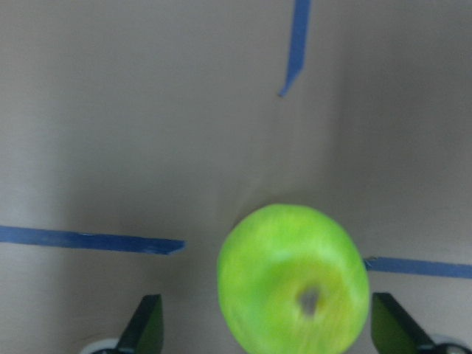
The apple located at (293,294) lies ahead of the gripper tips, along the gripper axis, by 16 millimeters.
The horizontal offset in the image from the tool tip to the apple located at (293,294) is 16 millimeters right.
